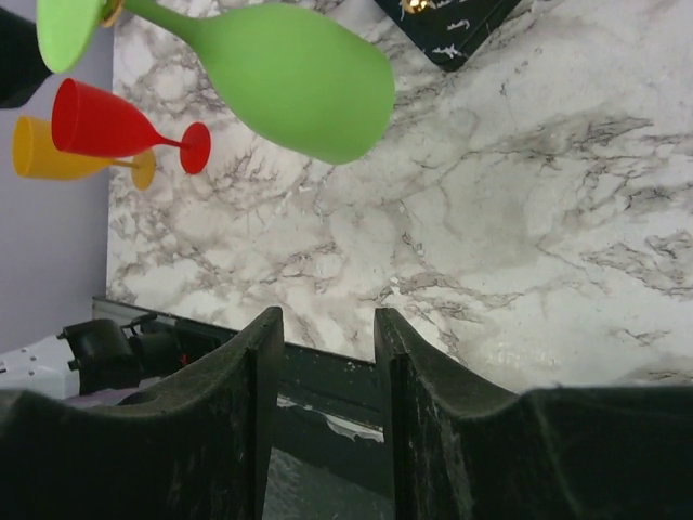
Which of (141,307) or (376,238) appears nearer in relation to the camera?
(376,238)

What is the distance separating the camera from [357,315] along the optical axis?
43.5 cm

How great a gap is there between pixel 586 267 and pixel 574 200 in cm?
5.0

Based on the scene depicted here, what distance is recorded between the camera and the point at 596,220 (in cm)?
30.7

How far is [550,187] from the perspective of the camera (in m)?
0.326

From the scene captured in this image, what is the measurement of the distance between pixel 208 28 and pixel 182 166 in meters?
0.454

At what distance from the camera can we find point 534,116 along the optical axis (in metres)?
0.333

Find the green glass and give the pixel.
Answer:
[292, 76]

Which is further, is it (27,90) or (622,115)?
(622,115)

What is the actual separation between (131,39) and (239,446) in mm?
838

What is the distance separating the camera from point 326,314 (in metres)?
0.460

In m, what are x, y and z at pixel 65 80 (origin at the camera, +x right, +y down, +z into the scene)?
(-0.322, -0.206, 0.479)

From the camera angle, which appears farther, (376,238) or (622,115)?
(376,238)

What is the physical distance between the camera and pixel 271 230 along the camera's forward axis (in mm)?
512

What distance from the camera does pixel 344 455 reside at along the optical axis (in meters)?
0.441

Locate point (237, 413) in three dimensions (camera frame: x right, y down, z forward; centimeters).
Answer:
(-2.2, 3.0, 8.3)

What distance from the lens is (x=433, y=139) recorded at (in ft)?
1.262

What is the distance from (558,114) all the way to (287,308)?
1.091ft
